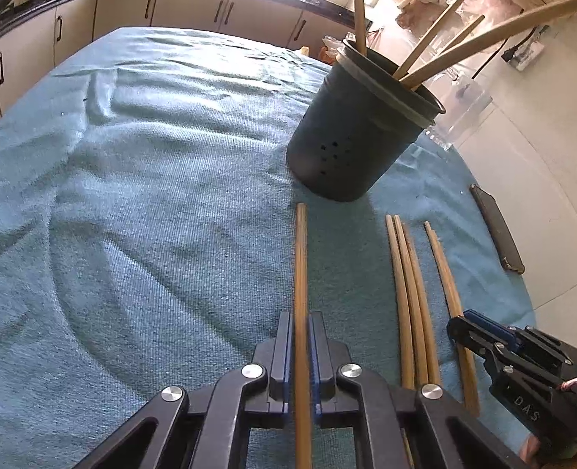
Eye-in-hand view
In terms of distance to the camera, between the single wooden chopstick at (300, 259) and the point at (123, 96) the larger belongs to the point at (123, 96).
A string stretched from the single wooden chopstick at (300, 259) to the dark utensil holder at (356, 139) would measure 79 millimetres.
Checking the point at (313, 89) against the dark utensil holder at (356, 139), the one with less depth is the dark utensil holder at (356, 139).
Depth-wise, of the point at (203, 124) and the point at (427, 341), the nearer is the point at (427, 341).
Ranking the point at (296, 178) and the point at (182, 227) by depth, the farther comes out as the point at (296, 178).
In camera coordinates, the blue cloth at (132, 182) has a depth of 136 millimetres.
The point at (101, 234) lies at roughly 111 millimetres from the camera.
